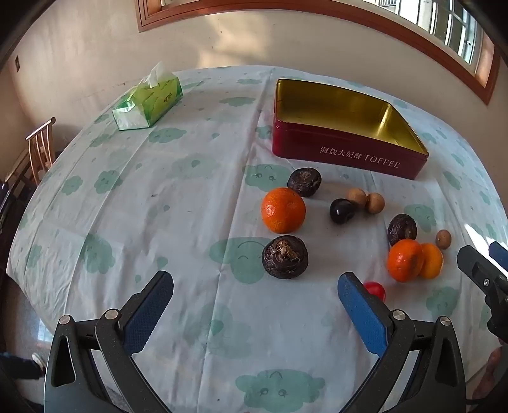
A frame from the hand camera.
Query: distance camera the green tissue pack
Answer in cm. Reply in plain English.
Result: The green tissue pack is at a depth of 26.2 centimetres.
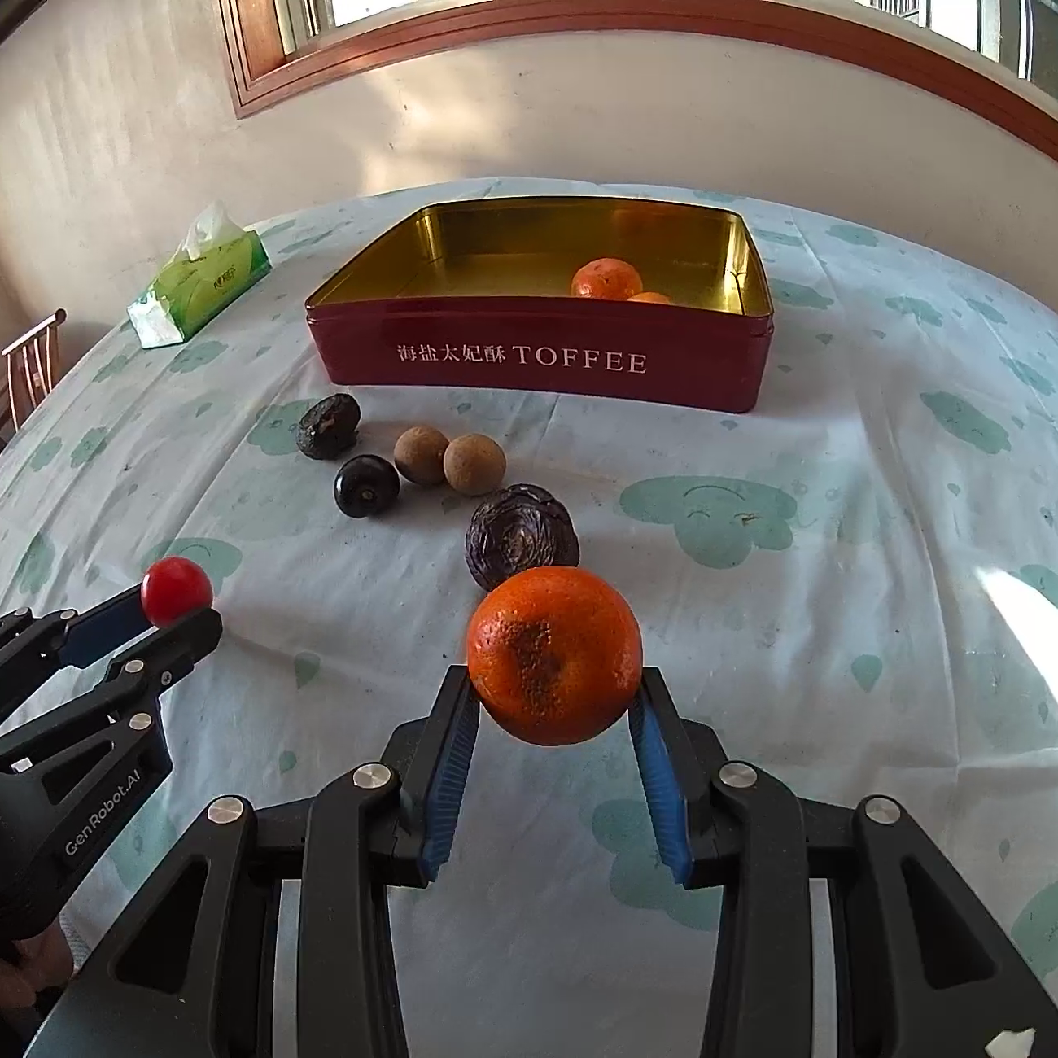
Query: distance camera the green tissue pack
Answer in cm. Reply in plain English.
Result: The green tissue pack is at a depth of 33.5 centimetres.
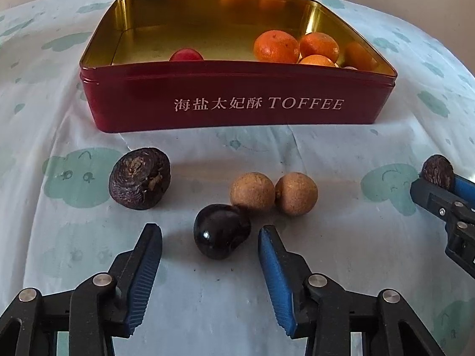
Query: distance camera the shiny black fruit at <220, 226>
Answer in cm. Reply in plain English.
Result: The shiny black fruit at <220, 226> is at a depth of 11.2 centimetres.
